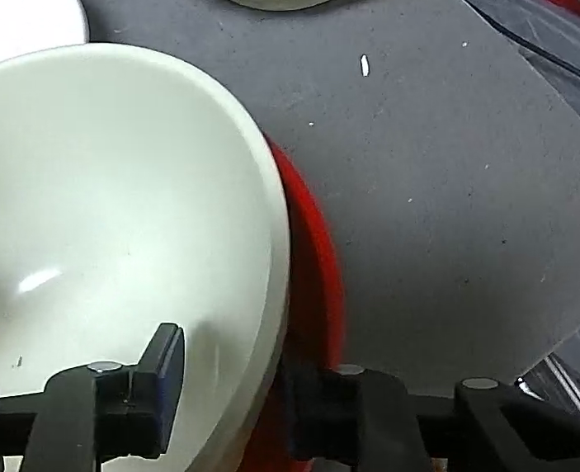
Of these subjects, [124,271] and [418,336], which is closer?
[124,271]

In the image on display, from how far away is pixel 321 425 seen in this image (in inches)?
3.68

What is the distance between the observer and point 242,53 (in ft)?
0.89

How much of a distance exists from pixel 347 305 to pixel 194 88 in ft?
0.38

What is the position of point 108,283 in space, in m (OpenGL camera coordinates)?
(-0.052, -0.014, -0.172)

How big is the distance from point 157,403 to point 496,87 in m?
0.22

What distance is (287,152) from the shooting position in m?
0.25

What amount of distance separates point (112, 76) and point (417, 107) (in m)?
0.15

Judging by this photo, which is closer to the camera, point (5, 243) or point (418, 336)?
point (5, 243)

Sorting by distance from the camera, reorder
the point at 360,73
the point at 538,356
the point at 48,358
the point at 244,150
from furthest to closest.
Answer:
the point at 360,73, the point at 538,356, the point at 48,358, the point at 244,150

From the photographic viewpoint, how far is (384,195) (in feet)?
0.79

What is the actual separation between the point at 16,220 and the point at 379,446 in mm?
135

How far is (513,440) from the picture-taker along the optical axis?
0.07 m

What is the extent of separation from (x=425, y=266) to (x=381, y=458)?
0.16 m

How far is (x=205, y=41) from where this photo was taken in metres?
0.28

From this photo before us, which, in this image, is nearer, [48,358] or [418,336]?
[48,358]

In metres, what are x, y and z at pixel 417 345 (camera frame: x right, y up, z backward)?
(0.046, -0.039, -0.215)

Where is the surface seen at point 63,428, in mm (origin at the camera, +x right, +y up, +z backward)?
(-29, -26, -74)

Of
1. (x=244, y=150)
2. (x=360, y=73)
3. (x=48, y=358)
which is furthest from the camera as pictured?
(x=360, y=73)

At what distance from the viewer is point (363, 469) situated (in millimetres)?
69

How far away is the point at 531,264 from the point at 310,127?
4.17 inches

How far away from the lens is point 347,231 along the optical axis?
0.23m

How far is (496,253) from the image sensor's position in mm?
227
